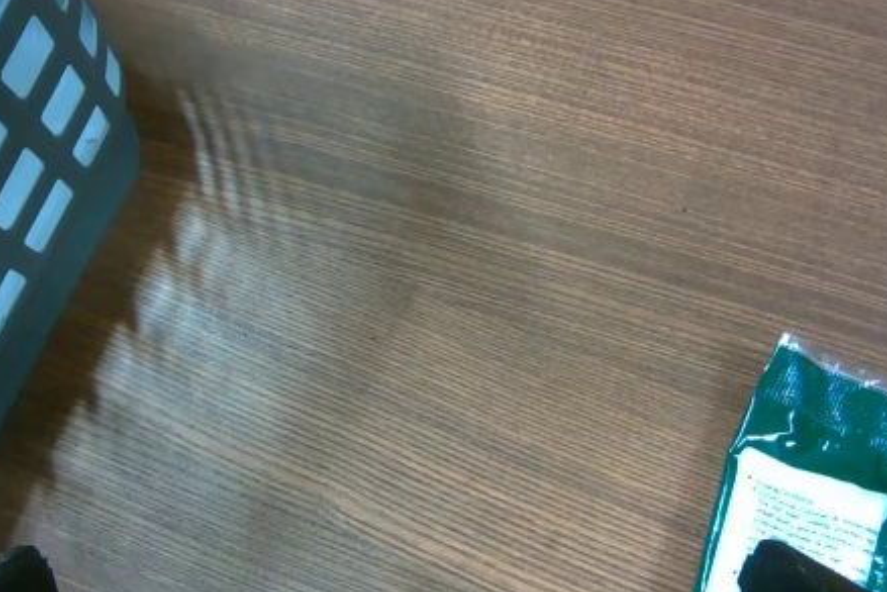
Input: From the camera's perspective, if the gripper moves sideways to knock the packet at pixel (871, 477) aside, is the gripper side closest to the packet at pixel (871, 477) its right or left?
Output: right
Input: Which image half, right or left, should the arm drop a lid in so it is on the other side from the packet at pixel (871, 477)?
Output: left
